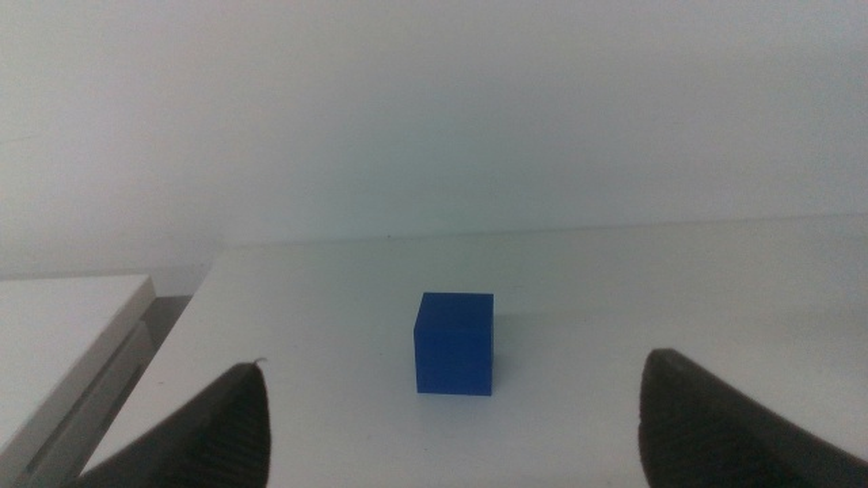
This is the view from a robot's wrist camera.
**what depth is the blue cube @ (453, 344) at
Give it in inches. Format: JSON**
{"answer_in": 15.6}

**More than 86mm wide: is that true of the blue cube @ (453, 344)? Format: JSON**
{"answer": false}

